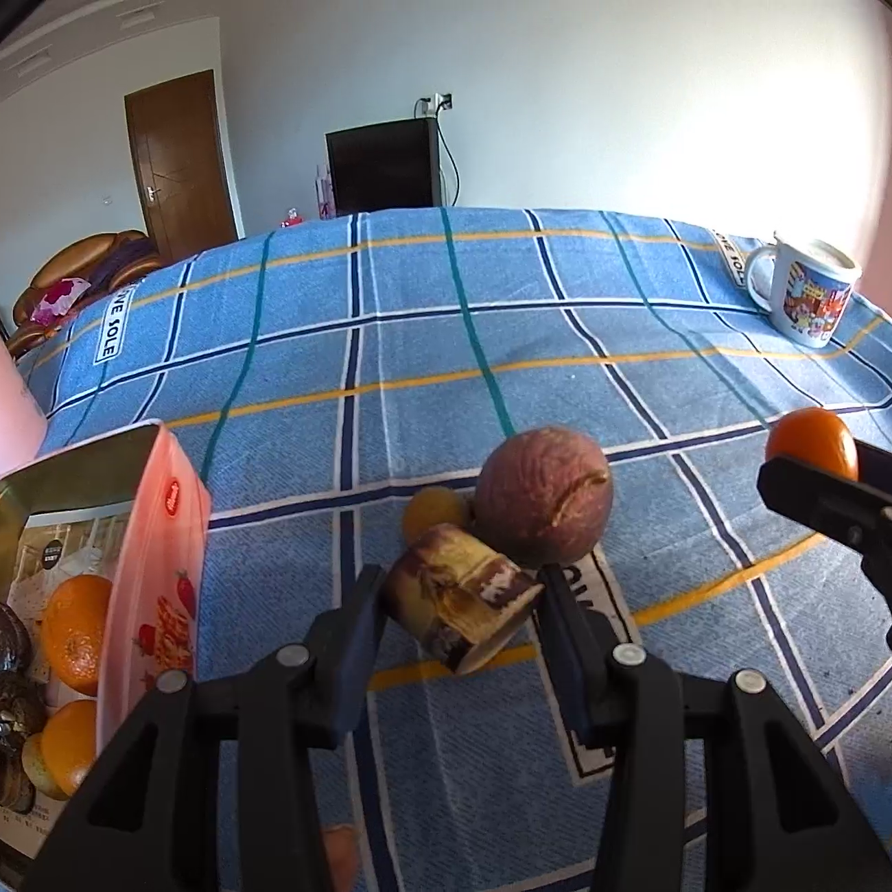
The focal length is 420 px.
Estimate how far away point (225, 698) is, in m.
0.064
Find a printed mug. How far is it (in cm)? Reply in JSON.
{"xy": [802, 292], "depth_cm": 26.2}
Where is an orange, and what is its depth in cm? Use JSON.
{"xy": [814, 435], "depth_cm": 9.3}
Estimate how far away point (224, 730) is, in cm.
6.0
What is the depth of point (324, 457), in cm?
18.9
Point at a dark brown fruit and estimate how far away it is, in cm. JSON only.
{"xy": [543, 499], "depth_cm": 12.0}
